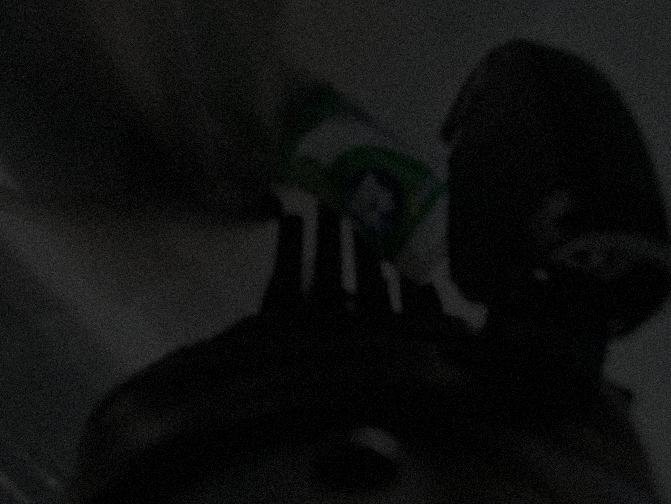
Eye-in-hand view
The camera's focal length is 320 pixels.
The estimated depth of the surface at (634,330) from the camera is 6.1 cm.
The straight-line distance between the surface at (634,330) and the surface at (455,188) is 4.5 cm.
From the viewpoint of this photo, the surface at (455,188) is 7.9 cm away.
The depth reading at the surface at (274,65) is 16.4 cm.
